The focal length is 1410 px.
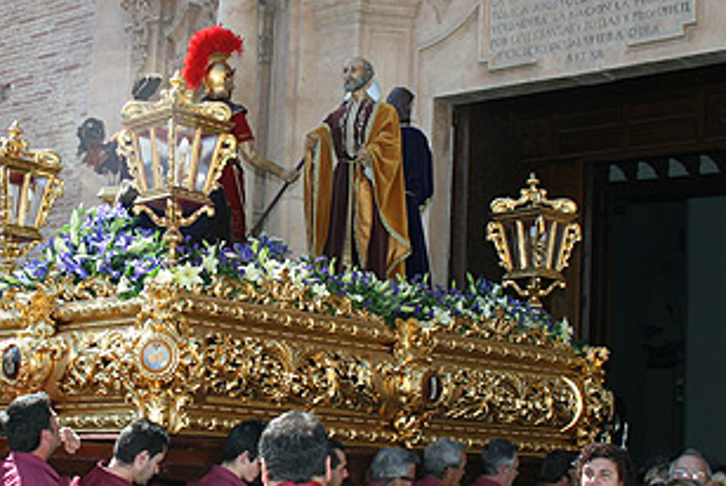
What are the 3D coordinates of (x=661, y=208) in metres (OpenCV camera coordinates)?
(3.58, -0.41, 17.53)

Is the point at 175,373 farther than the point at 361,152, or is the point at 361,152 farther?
the point at 361,152

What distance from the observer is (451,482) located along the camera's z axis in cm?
731

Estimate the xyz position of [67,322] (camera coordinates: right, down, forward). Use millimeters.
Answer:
(-1422, 380, 6688)

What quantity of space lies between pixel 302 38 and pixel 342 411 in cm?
694

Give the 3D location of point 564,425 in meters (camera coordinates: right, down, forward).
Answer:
(1.17, 1.07, 8.42)

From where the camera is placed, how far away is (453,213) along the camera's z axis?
13.4 m

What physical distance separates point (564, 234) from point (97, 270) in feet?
12.0

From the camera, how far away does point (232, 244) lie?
792cm

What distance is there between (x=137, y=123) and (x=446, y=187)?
703 cm

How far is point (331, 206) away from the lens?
8.82m

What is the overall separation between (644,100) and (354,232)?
5659mm

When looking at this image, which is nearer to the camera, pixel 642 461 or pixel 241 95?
pixel 241 95

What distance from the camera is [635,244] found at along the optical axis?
17.2m

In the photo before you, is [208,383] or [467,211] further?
[467,211]

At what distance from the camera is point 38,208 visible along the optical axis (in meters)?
7.70

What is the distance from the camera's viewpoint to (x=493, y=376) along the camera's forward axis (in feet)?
26.1

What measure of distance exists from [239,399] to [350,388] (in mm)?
791

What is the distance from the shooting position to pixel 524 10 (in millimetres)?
12854

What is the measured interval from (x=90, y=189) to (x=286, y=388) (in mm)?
9920

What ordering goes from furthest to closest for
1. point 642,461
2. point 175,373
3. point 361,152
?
1. point 642,461
2. point 361,152
3. point 175,373

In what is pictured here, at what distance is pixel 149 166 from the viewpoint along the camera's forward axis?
6736 millimetres

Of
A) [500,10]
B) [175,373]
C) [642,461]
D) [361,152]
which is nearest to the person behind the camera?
[175,373]
